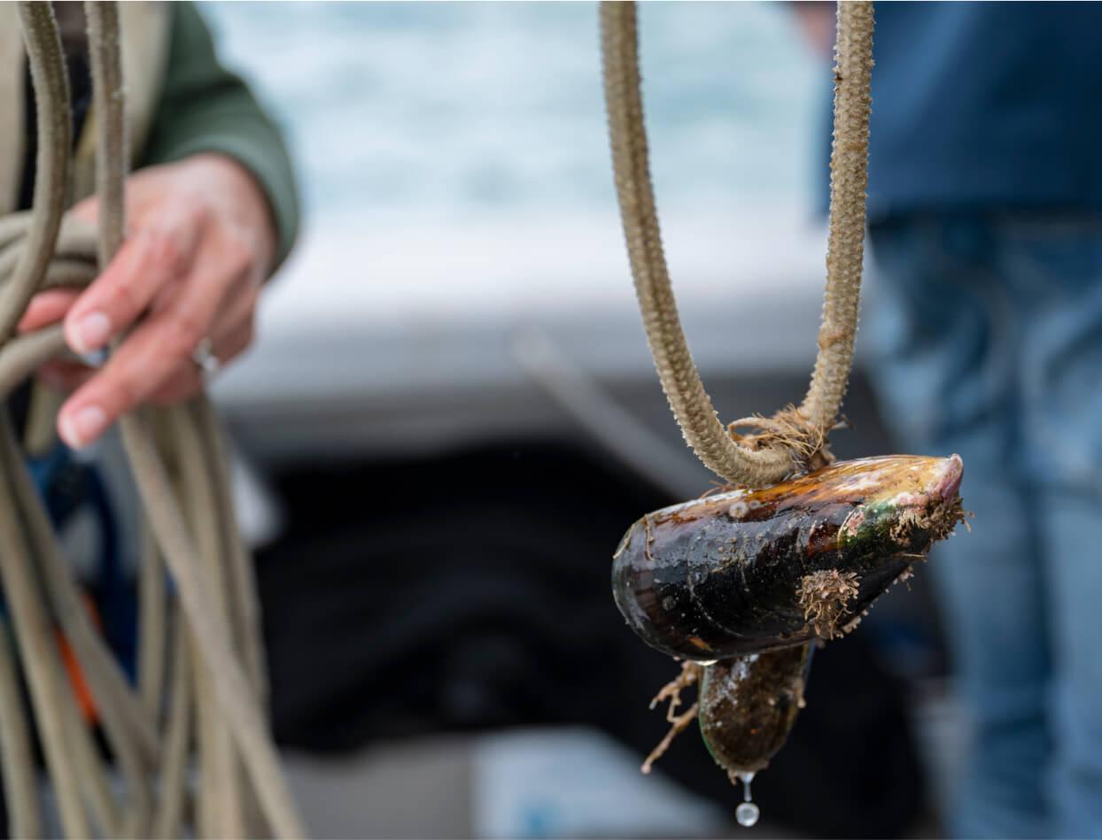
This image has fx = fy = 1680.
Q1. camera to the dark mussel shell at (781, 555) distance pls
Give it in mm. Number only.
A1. 429

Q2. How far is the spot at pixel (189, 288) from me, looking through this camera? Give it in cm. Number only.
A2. 56.8

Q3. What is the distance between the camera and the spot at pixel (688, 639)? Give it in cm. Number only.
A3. 44.1

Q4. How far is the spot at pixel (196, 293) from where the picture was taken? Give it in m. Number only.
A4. 0.568

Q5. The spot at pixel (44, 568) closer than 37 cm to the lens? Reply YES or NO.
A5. NO

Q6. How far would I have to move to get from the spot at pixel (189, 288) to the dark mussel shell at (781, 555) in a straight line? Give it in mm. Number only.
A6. 242

